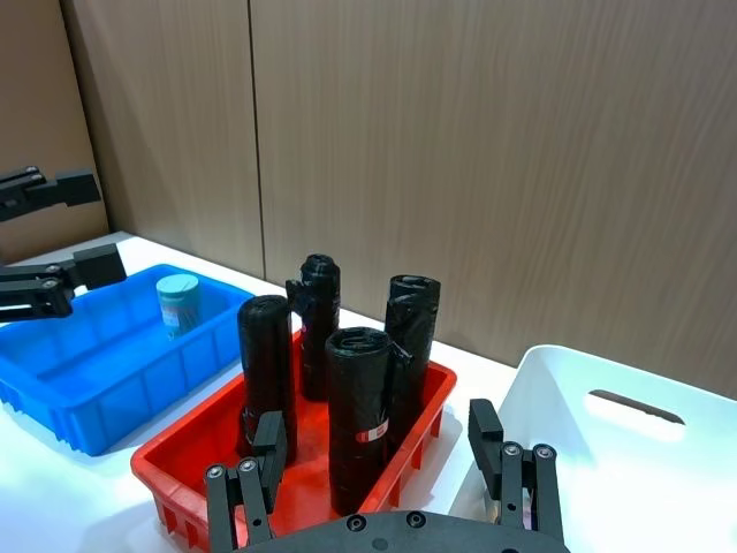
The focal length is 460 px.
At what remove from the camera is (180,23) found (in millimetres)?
639

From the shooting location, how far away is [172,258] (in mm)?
799

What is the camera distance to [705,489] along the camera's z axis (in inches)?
15.15

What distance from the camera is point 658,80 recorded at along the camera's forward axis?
1.301 feet

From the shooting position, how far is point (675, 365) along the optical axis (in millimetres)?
486

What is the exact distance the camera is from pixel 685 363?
480 mm

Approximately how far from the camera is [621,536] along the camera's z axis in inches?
14.71

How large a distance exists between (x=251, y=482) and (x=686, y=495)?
42.8 cm

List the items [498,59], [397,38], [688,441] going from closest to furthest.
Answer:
[688,441]
[498,59]
[397,38]

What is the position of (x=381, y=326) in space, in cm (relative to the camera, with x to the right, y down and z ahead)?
(2.2, 7.0, 64.4)

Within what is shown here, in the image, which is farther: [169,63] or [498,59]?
[169,63]

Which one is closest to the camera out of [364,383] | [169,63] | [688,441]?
[364,383]

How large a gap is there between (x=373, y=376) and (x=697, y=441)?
0.293 m

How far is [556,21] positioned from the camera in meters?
0.418

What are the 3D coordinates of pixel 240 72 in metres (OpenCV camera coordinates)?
(-0.174, -0.283, 0.621)

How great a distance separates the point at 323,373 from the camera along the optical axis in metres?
0.477

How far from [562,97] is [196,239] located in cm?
61.5

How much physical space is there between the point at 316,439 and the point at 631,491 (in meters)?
0.295

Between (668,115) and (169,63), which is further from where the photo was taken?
(169,63)

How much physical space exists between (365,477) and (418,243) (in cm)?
31.1

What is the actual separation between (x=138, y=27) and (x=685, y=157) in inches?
29.15

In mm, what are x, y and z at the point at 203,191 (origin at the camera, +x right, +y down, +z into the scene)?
(-268, -140, 742)

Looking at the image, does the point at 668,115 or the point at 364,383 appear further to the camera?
the point at 668,115
